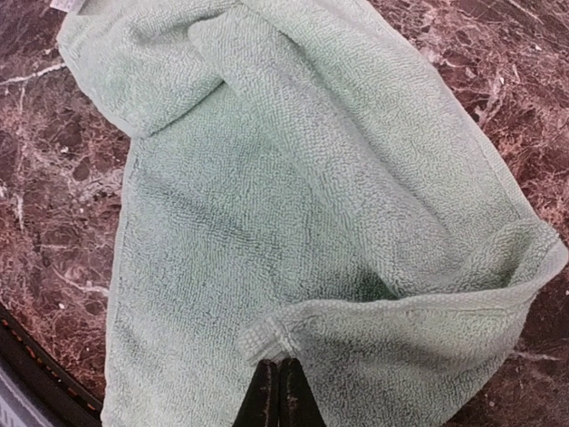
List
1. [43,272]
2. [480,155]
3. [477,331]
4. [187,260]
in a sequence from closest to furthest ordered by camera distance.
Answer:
[477,331]
[480,155]
[187,260]
[43,272]

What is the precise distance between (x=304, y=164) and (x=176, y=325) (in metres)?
0.095

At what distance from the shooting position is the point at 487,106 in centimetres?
12.5

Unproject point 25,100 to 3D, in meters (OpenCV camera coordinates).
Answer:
(-0.233, -0.103, 0.199)

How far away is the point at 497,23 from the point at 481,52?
31mm

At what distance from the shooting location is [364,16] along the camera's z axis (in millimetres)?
141

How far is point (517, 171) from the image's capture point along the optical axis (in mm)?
118

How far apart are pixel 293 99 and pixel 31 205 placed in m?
0.201

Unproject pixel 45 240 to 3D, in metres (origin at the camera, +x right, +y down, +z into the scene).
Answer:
(-0.161, 0.018, 0.167)

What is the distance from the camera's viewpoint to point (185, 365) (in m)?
0.131

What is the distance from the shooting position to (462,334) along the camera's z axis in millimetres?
95

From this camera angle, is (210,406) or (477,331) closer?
(477,331)

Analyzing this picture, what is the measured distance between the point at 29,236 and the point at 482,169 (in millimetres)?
278

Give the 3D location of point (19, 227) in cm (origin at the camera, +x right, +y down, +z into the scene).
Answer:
(-20.1, 1.0, 17.6)

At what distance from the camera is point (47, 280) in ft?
0.531

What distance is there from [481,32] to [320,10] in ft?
0.318

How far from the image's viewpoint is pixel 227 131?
0.474ft

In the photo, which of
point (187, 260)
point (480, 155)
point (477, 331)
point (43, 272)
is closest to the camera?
point (477, 331)

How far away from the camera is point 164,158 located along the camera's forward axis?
151 millimetres

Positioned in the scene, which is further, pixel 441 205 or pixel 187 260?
pixel 187 260

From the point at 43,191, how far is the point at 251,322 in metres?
0.174

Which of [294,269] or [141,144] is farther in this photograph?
[141,144]

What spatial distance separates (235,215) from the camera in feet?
0.451
